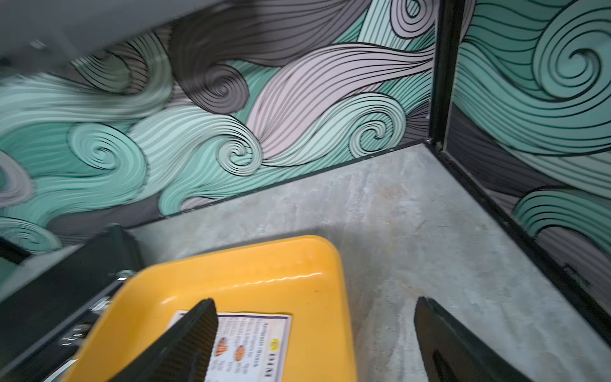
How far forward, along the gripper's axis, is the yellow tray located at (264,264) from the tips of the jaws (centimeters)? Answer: around 19.7 centimetres
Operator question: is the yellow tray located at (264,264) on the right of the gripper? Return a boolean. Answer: false
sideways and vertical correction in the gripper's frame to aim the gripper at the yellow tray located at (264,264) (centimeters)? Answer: 7.6 centimetres to the left / 16.9 centimetres down
